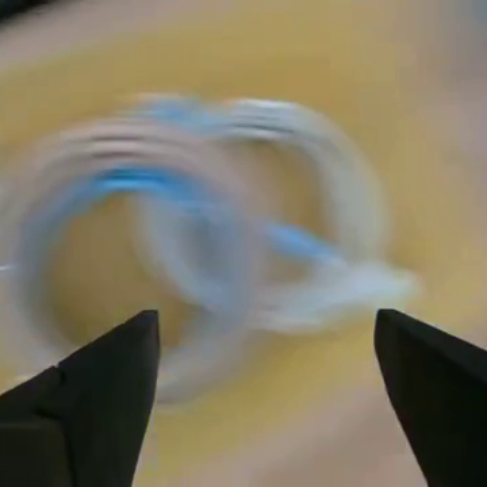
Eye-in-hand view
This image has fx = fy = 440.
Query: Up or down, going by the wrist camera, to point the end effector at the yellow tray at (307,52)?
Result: up
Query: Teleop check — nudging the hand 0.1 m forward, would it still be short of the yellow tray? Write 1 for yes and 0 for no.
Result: 1
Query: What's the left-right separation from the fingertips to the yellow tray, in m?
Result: right: 0.039
